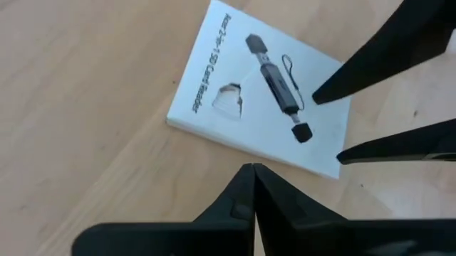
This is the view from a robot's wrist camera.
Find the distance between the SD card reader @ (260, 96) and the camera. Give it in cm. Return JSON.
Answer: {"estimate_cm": 14.2}
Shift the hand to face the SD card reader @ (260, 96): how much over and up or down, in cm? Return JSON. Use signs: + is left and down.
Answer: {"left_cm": -0.8, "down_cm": -2.6}
